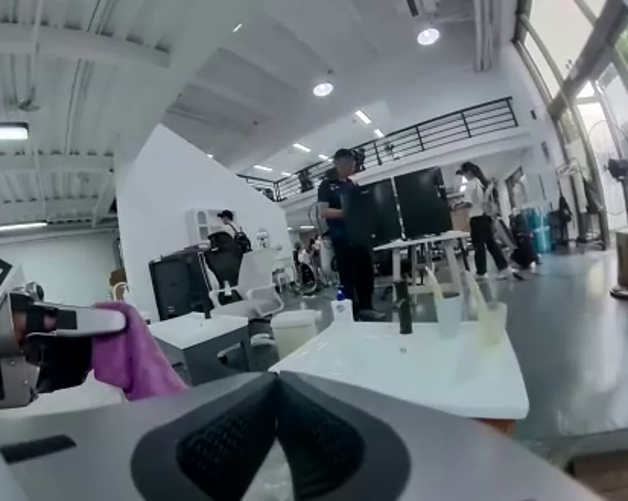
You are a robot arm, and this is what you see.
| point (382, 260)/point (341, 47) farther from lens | point (341, 47) |
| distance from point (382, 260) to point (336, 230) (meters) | 1.2 |
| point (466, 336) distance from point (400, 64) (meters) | 7.0 |
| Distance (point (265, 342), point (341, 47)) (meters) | 6.6 |
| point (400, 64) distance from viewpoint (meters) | 5.0 |
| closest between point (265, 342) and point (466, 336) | point (466, 336) |
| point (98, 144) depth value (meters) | 2.0 |
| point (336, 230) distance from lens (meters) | 2.1 |
